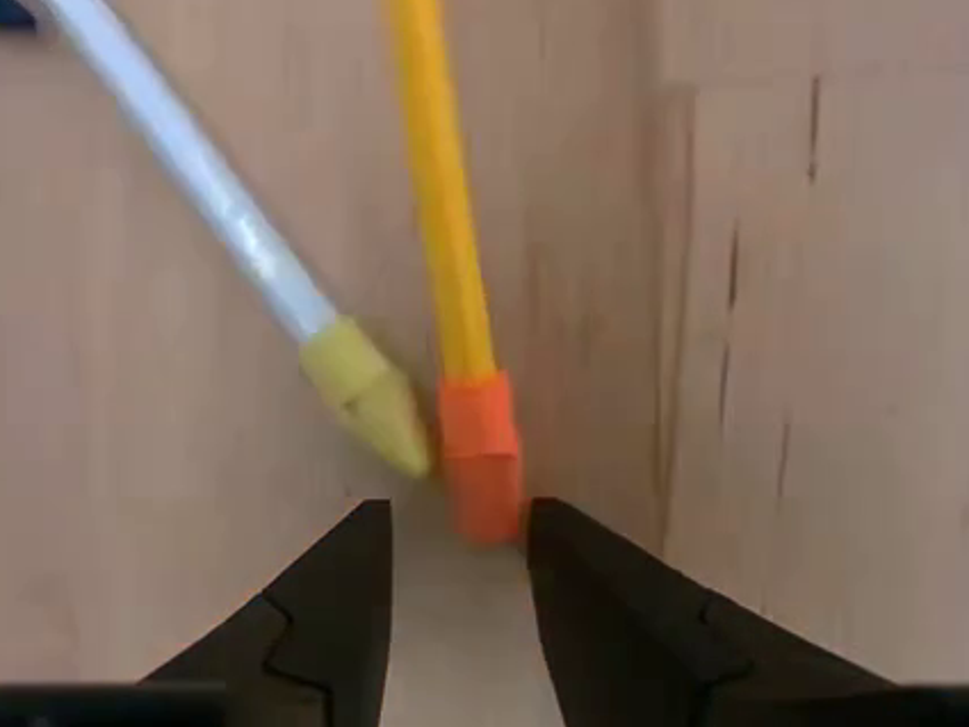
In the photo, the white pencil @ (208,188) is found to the left of the gripper.
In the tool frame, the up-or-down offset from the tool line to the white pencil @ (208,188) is 5 centimeters up.
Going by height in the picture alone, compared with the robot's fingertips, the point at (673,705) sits lower.
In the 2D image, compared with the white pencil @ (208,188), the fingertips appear lower.
